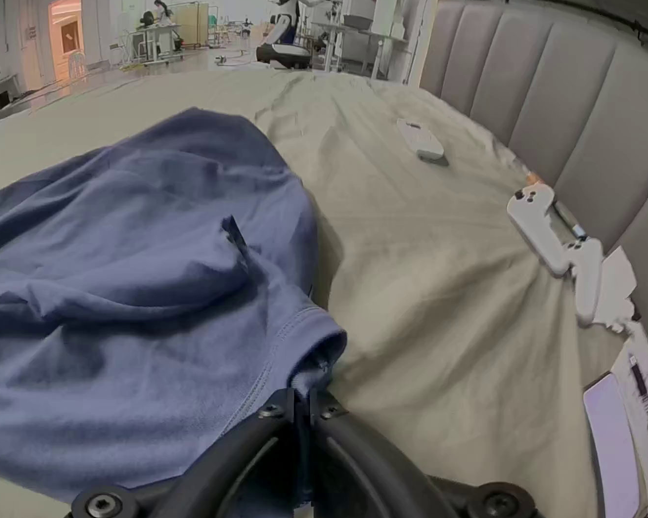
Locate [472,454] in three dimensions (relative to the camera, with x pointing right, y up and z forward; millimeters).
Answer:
(86, -107, 116)

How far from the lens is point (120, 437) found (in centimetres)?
9.2

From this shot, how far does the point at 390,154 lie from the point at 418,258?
7.42 inches

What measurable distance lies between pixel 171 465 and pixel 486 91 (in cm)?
80.3

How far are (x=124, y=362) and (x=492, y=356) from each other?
230 mm

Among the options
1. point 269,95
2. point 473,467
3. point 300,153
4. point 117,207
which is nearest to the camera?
point 473,467

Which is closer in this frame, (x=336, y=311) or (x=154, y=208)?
(x=336, y=311)

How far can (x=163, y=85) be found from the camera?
0.52m

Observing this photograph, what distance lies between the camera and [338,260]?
19.8 cm

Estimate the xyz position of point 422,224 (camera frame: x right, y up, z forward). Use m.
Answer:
(0.092, 0.033, 0.247)

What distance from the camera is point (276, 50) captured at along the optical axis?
2.87 metres

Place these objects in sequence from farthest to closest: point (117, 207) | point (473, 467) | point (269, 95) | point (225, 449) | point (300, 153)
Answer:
point (269, 95), point (300, 153), point (117, 207), point (473, 467), point (225, 449)

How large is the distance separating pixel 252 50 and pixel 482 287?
6.12 metres

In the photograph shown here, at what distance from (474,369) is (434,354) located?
0.03m

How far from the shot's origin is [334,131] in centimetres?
36.7

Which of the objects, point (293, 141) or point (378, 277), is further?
point (293, 141)

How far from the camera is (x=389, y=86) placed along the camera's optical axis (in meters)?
0.72

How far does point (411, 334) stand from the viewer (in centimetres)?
16.0

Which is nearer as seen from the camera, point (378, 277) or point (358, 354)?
point (358, 354)

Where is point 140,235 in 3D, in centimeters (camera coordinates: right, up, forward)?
(-13.7, 2.0, 17.8)

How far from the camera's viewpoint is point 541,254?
10.11 inches

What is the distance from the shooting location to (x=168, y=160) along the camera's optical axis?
21.5 centimetres

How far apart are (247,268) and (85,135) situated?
0.42m
